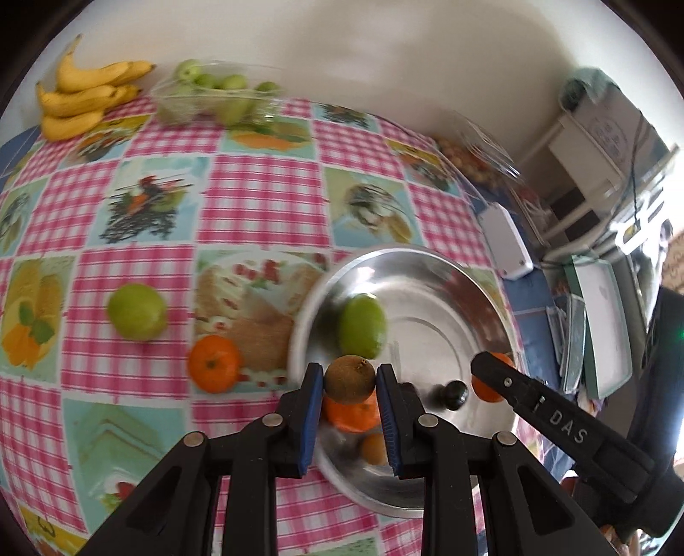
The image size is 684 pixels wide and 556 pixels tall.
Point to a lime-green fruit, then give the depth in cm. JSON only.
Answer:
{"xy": [137, 311], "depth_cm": 12.7}

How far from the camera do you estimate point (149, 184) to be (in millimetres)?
190

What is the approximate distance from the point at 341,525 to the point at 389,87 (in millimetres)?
592

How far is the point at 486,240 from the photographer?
0.360 m

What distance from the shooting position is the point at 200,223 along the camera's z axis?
199 mm

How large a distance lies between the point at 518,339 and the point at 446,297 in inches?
5.74

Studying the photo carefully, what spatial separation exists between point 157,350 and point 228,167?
194 millimetres

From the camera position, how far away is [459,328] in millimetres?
259

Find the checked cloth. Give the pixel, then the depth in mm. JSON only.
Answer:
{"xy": [265, 188], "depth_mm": 239}

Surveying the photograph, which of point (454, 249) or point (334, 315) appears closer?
point (334, 315)

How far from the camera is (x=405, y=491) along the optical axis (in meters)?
0.163

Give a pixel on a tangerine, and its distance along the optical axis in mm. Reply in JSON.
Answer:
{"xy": [213, 364], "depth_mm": 141}

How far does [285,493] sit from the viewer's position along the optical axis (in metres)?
0.144

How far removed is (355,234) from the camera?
0.258 m

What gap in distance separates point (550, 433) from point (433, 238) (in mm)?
266

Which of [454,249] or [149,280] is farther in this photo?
[454,249]

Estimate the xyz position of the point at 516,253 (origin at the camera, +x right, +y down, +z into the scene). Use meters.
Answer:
(0.243, -0.068, 0.314)

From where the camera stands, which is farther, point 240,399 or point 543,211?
point 543,211

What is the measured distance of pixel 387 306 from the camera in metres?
0.236

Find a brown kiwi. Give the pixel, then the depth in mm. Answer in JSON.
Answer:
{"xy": [349, 380], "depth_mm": 115}

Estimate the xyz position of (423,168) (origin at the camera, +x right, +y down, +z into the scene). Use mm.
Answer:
(121, -209, 364)
